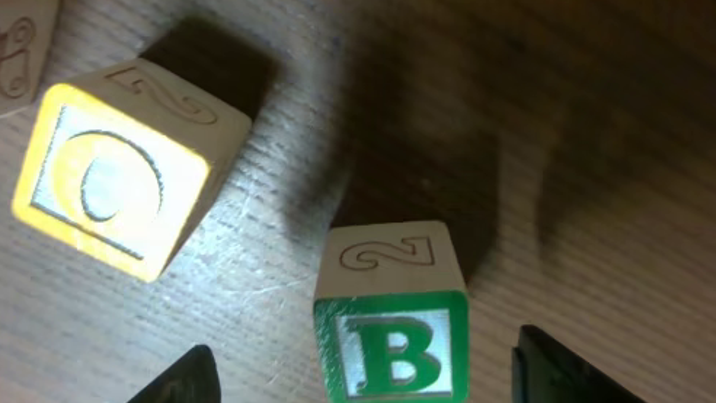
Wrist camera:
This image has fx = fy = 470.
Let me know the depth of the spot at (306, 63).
10.2 cm
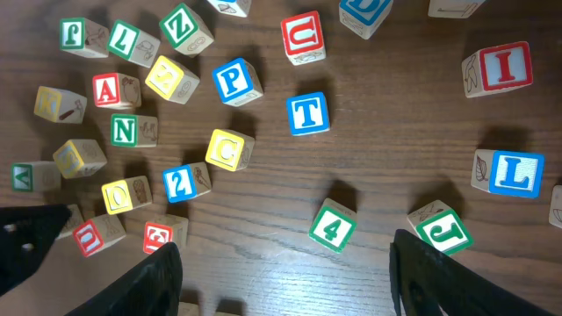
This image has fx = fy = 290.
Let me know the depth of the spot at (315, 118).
22.3 cm
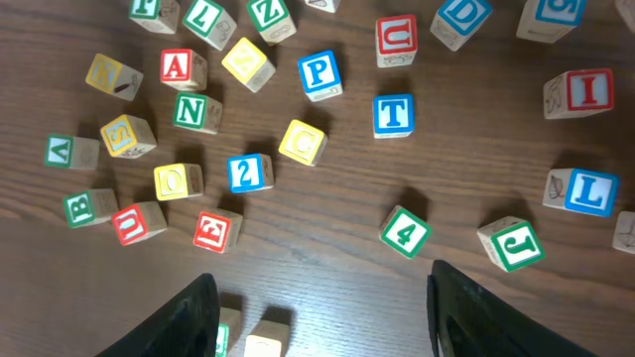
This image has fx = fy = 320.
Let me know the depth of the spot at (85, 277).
33.0 cm
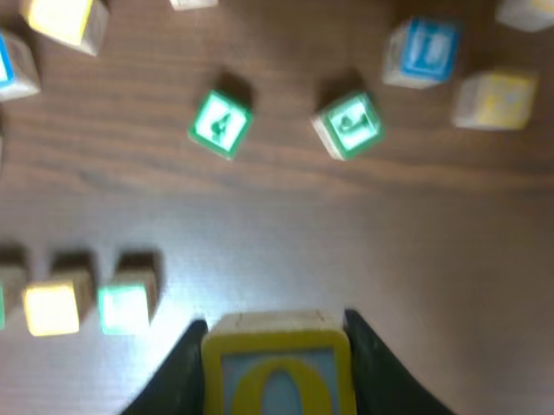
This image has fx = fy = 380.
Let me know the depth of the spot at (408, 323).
29.7 cm
